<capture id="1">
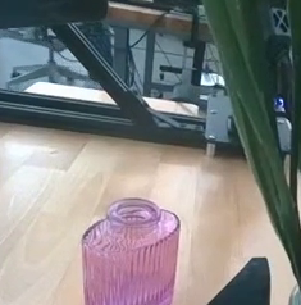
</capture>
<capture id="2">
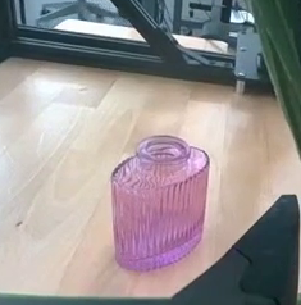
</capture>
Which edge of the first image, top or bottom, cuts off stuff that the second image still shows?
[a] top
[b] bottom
b
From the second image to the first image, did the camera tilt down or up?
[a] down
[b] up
b
